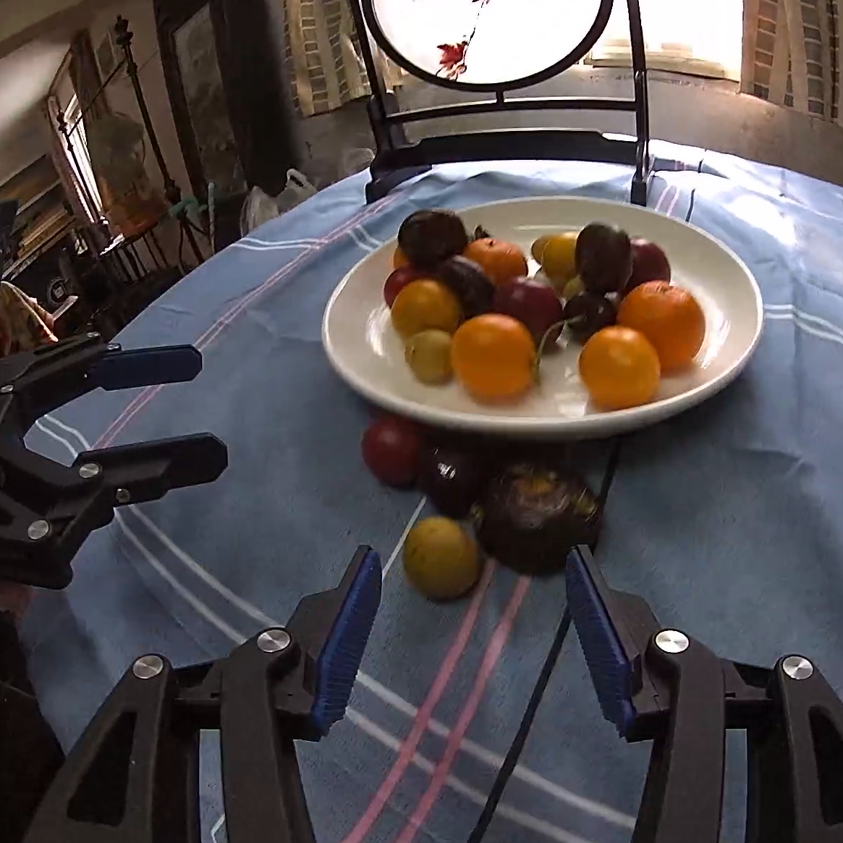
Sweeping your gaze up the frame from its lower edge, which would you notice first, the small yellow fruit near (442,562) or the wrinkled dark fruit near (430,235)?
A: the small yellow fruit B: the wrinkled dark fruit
A
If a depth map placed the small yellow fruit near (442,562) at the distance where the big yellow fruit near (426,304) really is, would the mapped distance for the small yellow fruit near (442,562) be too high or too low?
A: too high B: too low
A
